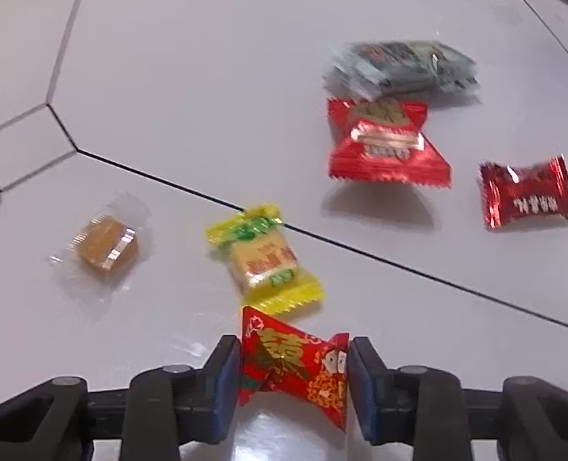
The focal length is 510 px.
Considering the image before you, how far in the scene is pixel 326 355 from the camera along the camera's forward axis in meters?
0.148

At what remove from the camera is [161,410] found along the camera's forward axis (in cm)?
8.7

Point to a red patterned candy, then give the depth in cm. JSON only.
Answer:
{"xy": [300, 372], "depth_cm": 15.0}

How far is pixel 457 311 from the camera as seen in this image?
204 mm

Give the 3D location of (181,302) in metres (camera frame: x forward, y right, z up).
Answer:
(0.197, -0.041, -0.028)

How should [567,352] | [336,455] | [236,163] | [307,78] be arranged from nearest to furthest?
[336,455]
[567,352]
[236,163]
[307,78]

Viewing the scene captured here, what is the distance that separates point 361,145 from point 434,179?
3.4cm

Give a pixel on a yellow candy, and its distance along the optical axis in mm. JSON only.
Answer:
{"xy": [263, 260], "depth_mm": 195}

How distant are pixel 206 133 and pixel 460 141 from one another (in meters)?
0.136

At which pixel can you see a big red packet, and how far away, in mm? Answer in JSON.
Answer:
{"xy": [385, 145], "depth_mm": 211}

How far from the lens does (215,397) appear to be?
4.20 inches

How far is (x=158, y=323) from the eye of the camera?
0.623 feet

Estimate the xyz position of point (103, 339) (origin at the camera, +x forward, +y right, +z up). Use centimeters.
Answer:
(18.4, -7.0, -4.2)

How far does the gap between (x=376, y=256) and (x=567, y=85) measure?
0.725 ft

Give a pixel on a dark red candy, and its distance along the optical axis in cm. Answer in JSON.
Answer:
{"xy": [527, 200], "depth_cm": 22.7}

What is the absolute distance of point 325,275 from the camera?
8.23 inches

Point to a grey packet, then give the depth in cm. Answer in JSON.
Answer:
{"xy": [402, 68], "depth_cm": 24.8}

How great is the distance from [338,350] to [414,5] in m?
0.296

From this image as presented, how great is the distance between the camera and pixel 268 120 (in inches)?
10.15

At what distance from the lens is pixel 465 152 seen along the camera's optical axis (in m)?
0.259

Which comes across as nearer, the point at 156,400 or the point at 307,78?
the point at 156,400

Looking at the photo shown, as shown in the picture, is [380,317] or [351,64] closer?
[380,317]
